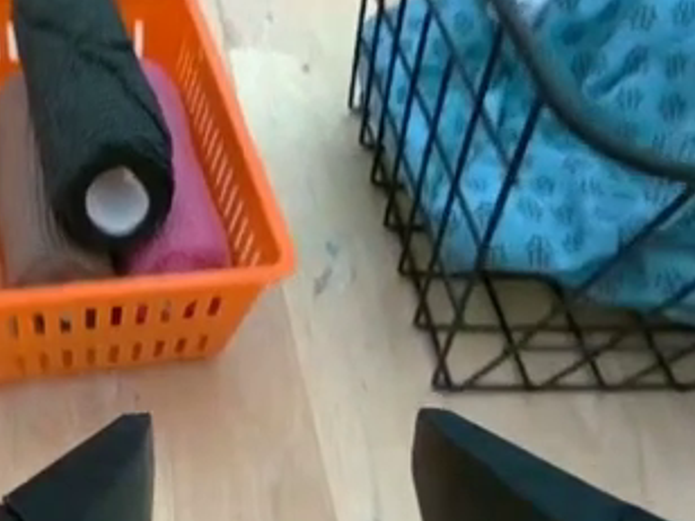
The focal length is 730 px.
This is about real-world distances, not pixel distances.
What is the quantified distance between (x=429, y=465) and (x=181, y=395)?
0.142 m

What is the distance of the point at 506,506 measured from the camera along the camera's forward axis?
0.080 meters

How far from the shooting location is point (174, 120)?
0.248 metres

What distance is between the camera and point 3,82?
253 millimetres

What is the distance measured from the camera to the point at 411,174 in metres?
0.271

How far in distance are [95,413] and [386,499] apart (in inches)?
3.67

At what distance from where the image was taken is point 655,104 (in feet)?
0.962

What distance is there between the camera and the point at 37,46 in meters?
0.217

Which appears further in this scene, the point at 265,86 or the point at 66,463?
the point at 265,86

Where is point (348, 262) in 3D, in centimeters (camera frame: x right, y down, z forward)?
(-0.1, 0.1, 28.6)

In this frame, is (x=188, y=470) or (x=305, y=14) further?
(x=305, y=14)

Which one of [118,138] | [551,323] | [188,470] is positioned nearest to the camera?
[118,138]

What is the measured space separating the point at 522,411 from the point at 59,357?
15.5cm

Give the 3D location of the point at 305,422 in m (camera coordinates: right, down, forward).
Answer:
(-0.014, 0.052, 0.232)

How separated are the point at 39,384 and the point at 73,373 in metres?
0.011

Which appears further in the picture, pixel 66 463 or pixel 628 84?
pixel 628 84

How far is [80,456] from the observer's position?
81mm

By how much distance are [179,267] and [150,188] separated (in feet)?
0.086

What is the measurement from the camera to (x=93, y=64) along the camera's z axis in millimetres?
202

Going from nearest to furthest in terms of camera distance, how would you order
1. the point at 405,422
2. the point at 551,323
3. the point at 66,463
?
the point at 66,463 < the point at 405,422 < the point at 551,323

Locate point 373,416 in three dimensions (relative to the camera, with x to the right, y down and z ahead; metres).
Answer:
(0.008, 0.051, 0.241)

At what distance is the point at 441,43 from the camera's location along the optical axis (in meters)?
0.311

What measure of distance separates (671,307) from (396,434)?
0.343ft
